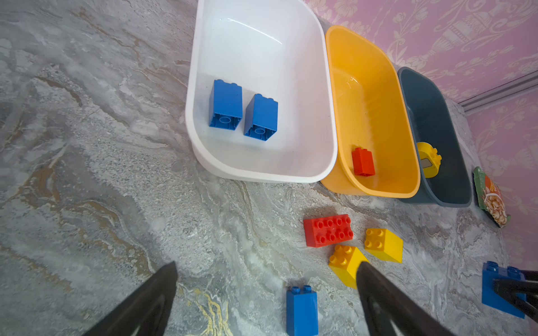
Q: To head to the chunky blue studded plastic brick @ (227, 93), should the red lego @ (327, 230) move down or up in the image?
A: up
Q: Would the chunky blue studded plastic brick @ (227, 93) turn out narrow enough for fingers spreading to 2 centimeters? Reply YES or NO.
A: NO
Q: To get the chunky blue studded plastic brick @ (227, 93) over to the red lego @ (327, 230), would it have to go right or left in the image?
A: right
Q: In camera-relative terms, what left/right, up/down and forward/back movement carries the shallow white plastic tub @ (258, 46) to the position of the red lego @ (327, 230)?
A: right 9.1 centimeters / down 24.7 centimeters / back 4.4 centimeters
